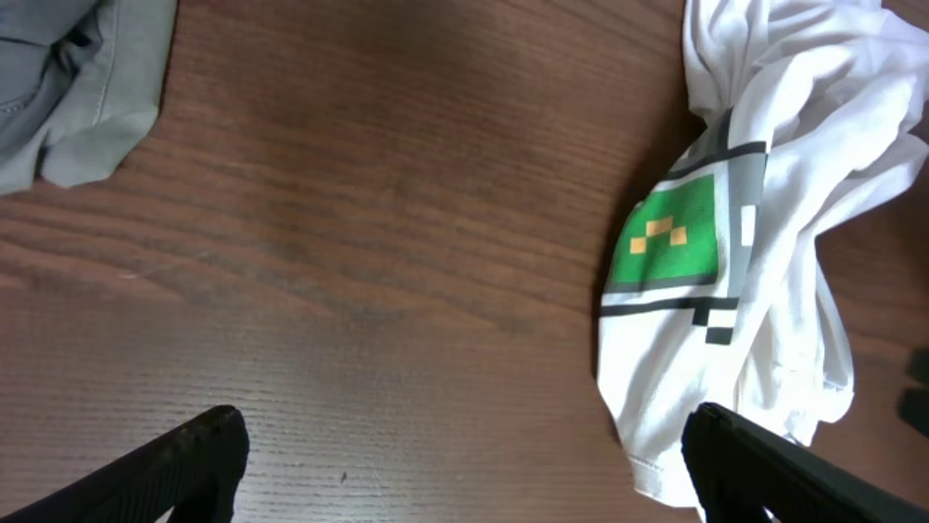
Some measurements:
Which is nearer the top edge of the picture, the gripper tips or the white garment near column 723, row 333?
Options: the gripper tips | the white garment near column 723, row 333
the white garment near column 723, row 333
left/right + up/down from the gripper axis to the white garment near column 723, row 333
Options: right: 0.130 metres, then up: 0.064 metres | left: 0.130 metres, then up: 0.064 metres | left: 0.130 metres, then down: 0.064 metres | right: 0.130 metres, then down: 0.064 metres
right: 0.130 metres, then down: 0.064 metres
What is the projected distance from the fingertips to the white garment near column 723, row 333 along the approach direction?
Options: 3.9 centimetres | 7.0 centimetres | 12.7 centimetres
12.7 centimetres
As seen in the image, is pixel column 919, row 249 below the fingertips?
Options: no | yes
no
